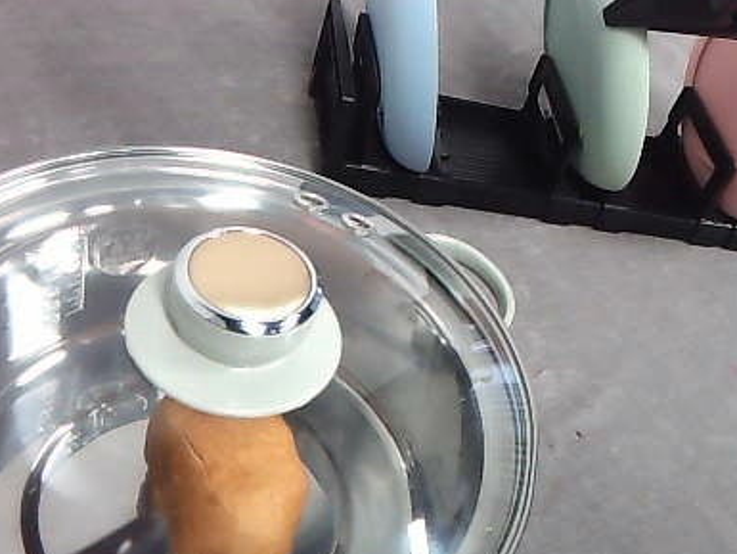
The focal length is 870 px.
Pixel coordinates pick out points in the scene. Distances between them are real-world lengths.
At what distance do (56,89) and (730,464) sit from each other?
1.712 ft

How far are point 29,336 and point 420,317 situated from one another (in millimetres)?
166

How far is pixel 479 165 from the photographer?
2.260 feet

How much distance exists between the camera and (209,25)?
74.0 cm

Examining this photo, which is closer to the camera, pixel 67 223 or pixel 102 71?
pixel 67 223

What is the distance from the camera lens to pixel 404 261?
15.71 inches

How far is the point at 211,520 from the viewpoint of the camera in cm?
33.7

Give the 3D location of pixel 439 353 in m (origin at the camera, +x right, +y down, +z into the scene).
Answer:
(0.032, 0.035, 0.395)

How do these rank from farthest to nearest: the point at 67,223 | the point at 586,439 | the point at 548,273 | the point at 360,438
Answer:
the point at 548,273
the point at 586,439
the point at 360,438
the point at 67,223

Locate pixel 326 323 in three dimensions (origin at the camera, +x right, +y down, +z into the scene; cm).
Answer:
(-1.5, 1.6, 31.1)

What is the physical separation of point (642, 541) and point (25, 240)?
36.0 centimetres

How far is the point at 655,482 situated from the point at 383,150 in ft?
0.962

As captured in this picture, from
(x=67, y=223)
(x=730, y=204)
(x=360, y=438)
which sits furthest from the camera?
(x=730, y=204)

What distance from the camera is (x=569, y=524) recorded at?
0.486m

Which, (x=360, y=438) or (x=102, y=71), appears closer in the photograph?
(x=360, y=438)

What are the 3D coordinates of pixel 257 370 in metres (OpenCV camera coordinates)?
(-0.036, 0.031, 0.291)

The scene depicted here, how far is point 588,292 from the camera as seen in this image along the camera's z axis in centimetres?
63.3

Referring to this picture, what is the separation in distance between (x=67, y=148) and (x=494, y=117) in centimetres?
33.1

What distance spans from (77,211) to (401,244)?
136 millimetres

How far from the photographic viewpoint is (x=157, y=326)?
296 millimetres

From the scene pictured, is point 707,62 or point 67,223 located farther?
point 707,62

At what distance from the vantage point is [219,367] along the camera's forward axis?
29.0cm

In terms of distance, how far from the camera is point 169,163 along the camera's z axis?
15.61 inches
